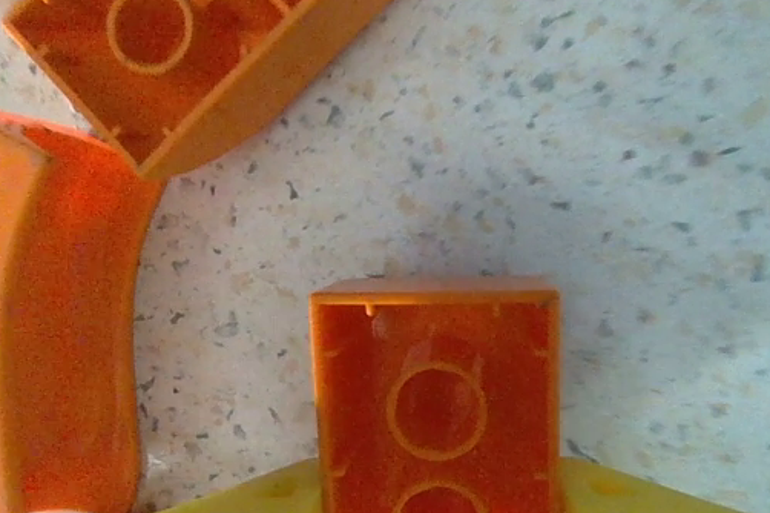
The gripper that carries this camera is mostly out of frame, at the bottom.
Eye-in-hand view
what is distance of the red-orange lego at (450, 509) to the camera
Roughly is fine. 9 cm.
